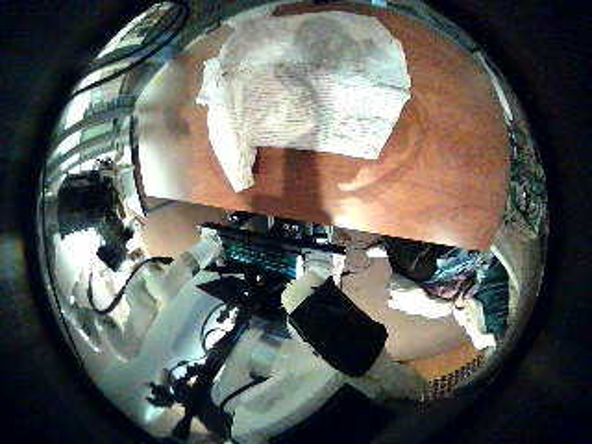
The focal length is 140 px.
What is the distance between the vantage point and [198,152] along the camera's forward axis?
335 millimetres

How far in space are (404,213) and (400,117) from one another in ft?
0.61

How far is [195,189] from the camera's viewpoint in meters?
0.40

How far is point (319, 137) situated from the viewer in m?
0.23

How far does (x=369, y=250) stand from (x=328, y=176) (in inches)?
39.03

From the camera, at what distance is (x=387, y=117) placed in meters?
0.17

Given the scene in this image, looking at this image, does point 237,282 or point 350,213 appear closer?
point 350,213

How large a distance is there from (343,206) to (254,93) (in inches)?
11.56

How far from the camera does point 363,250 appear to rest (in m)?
1.08

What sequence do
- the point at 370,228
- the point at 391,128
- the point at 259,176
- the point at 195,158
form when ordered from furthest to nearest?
the point at 195,158
the point at 259,176
the point at 370,228
the point at 391,128

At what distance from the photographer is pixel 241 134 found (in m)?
0.26

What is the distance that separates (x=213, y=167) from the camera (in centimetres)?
33.9

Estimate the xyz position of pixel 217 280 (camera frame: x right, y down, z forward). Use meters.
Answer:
(-0.344, 0.287, 0.569)

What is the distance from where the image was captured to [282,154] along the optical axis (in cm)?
27.2

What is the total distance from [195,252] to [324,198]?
0.49m

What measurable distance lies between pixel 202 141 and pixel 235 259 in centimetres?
45.8

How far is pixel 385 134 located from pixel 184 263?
66.2cm

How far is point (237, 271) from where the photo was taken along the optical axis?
1.924ft

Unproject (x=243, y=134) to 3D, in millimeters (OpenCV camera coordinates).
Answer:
(-103, -180, 260)

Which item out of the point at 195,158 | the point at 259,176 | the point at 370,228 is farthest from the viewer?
the point at 195,158

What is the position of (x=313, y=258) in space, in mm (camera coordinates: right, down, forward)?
(67, 120, 412)

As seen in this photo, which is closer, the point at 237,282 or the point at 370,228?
the point at 370,228

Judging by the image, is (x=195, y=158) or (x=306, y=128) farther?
(x=195, y=158)
